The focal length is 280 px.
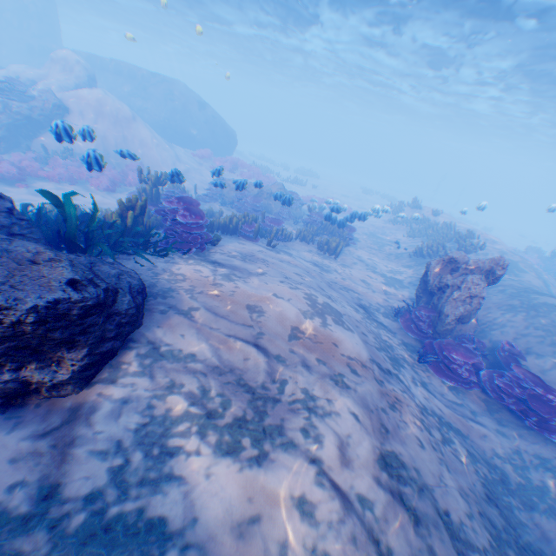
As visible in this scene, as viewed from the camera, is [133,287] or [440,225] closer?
[133,287]

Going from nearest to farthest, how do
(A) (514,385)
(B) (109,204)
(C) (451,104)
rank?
(A) (514,385)
(B) (109,204)
(C) (451,104)

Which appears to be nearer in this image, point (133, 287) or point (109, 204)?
point (133, 287)

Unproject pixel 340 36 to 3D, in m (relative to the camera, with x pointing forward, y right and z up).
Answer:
(23.17, 5.25, 20.17)

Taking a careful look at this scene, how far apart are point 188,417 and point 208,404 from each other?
263 mm

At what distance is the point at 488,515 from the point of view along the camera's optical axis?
158 inches

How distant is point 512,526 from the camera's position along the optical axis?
4.16 m

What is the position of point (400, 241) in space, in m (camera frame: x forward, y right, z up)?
(18.53, 8.19, 2.46)

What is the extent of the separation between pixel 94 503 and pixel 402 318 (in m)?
8.82

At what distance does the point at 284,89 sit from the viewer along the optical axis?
59.1 m

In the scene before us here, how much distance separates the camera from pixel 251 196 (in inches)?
623

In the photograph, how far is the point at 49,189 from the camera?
482 inches

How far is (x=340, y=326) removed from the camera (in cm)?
564

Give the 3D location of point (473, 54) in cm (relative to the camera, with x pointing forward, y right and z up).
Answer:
(1988, 1401, 1599)

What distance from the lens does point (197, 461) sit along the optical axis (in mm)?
2666

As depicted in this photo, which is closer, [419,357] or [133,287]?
[133,287]

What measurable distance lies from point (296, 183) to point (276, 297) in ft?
91.4

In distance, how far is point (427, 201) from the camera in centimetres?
5388

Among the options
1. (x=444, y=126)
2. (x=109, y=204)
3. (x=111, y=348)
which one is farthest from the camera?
(x=444, y=126)

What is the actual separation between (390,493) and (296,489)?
1.13 meters

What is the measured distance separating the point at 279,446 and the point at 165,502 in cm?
116

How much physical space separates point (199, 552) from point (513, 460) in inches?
248

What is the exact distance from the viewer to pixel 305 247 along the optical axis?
1356 cm
